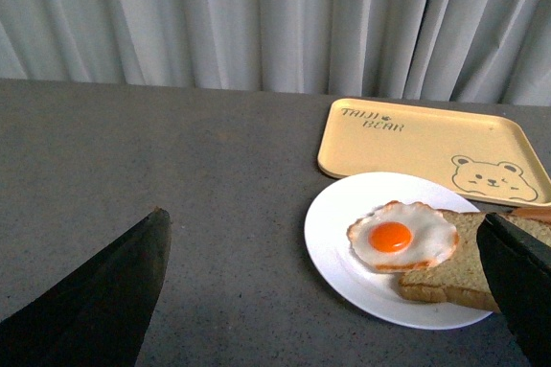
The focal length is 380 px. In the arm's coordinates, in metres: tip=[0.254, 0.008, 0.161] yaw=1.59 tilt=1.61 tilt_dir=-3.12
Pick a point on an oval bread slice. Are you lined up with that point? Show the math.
Oval bread slice: pixel (465, 267)
Where the gripper would land if it went straight down: below the image
Gap right in the image ≈ 0.156 m
Gap up in the image ≈ 0.166 m
Image right, in the arm's axes = (cos(yaw), sin(yaw)) = (cos(1.59), sin(1.59)) = (-0.019, 1.000)
Image up, in the arm's axes = (-sin(yaw), cos(yaw)) = (-1.000, -0.019)
Move = gap right * image right + gap up * image up = 0.156 * (-0.019, 1.000) + 0.166 * (-1.000, -0.019) = (-0.169, 0.153) m
New position = tip + move = (0.254, 0.008) + (-0.169, 0.153) = (0.085, 0.161) m
Distance to move = sqrt((-0.169)^2 + 0.153^2) = 0.228 m
Lined up (within 0.02 m)? 0.228 >= 0.02, so no
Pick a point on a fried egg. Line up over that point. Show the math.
Fried egg: pixel (401, 237)
Where the gripper would land if it went straight down: below the image
Gap right in the image ≈ 0.114 m
Gap up in the image ≈ 0.217 m
Image right, in the arm's axes = (cos(yaw), sin(yaw)) = (cos(1.59), sin(1.59)) = (-0.019, 1.000)
Image up, in the arm's axes = (-sin(yaw), cos(yaw)) = (-1.000, -0.019)
Move = gap right * image right + gap up * image up = 0.114 * (-0.019, 1.000) + 0.217 * (-1.000, -0.019) = (-0.219, 0.110) m
New position = tip + move = (0.254, 0.008) + (-0.219, 0.110) = (0.035, 0.118) m
Distance to move = sqrt((-0.219)^2 + 0.110^2) = 0.245 m
Already lined up (within 0.02 m)? 0.245 >= 0.02, so no
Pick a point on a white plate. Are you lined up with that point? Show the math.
White plate: pixel (340, 247)
Where the gripper would land if it went straight down: below the image
Gap right in the image ≈ 0.054 m
Gap up in the image ≈ 0.221 m
Image right, in the arm's axes = (cos(yaw), sin(yaw)) = (cos(1.59), sin(1.59)) = (-0.019, 1.000)
Image up, in the arm's axes = (-sin(yaw), cos(yaw)) = (-1.000, -0.019)
Move = gap right * image right + gap up * image up = 0.054 * (-0.019, 1.000) + 0.221 * (-1.000, -0.019) = (-0.222, 0.050) m
New position = tip + move = (0.254, 0.008) + (-0.222, 0.050) = (0.032, 0.058) m
Distance to move = sqrt((-0.222)^2 + 0.050^2) = 0.228 m
Lined up (within 0.02 m)? 0.228 >= 0.02, so no
